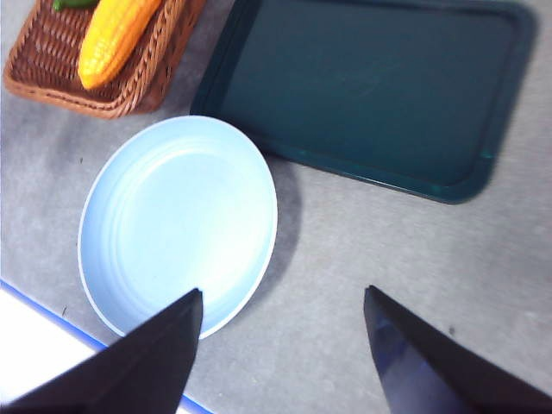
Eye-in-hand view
[request] After a horizontal flip of this photo, the corn would be on which side of the gripper: right or left?
[reply] Right.
[request] Suppose the picture is rotated 180 degrees. Which side of the gripper would the corn then be on, right or left?
[reply] Right.
